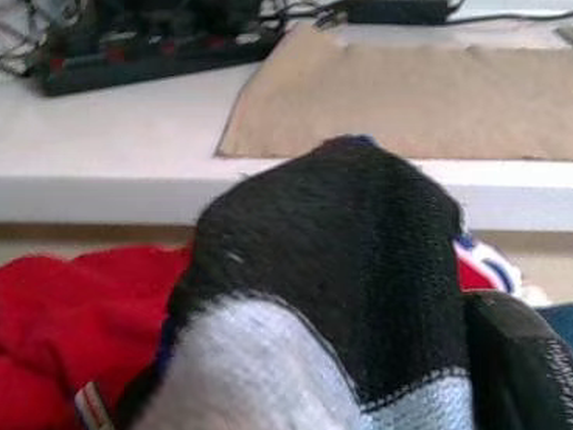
Determine whether the spot at column 249, row 70 is located at a distance greater than 130 cm from the camera. Reply YES or NO.
=> NO
How far off is the spot at column 430, row 350 from whoever took this picture, in cm? Number only.
=> 6.9
how far behind the spot at column 246, row 402, depth-wise, is the spot at column 41, row 368, in cm? Number only.
=> 17.6
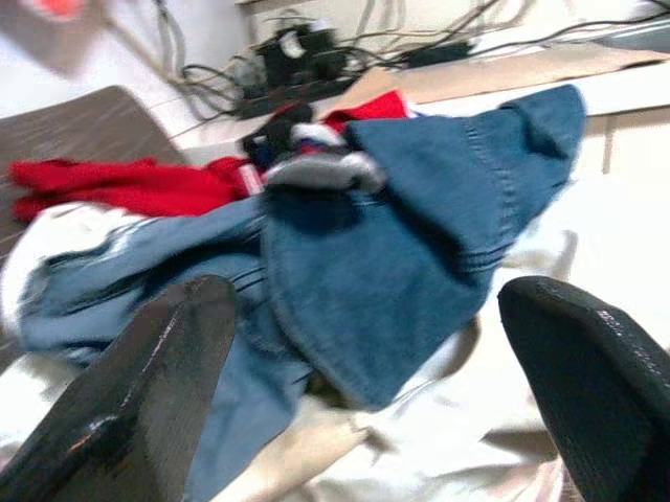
Determine whether the spot at column 131, row 279 is located at a distance greater than 10 cm from the camera. Reply YES or NO.
=> YES
How far off is the spot at column 199, row 332 from whoever took this picture, in cm? Number only.
=> 8.1
how far behind the spot at column 577, row 324, depth-wise, is the spot at column 489, row 170, in cm? Number only.
=> 18.2
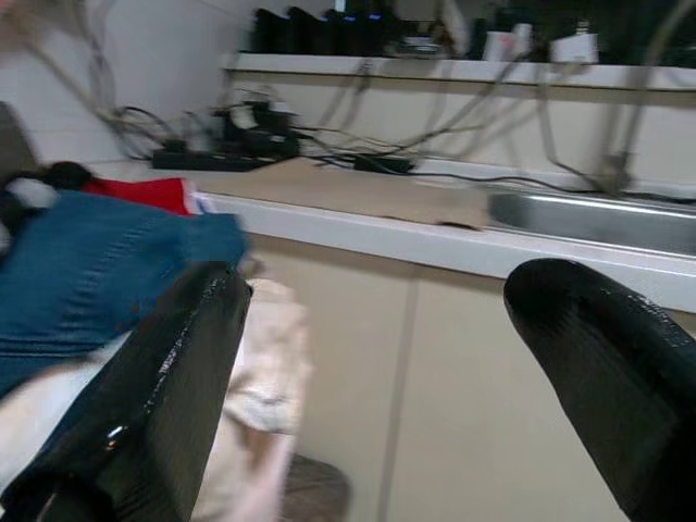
Determine whether the spot at column 537, row 309 is located at a distance greater than 20 cm from the camera. Reply YES or NO.
=> NO
How far off is the spot at column 227, row 64 from whoever took this picture, in cm? Number only.
=> 100.8
how far behind the spot at column 580, row 331, depth-wise, is the spot at column 382, row 499, in cm? Number only.
=> 54.8
